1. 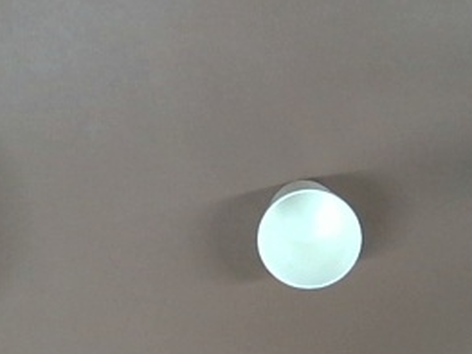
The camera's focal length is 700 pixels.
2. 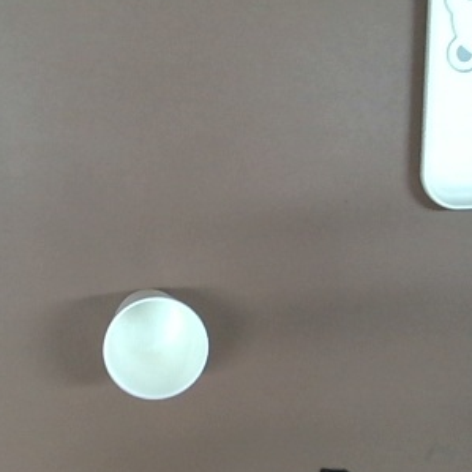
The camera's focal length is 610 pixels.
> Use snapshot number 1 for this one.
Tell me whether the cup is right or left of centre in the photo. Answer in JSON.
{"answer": "right"}
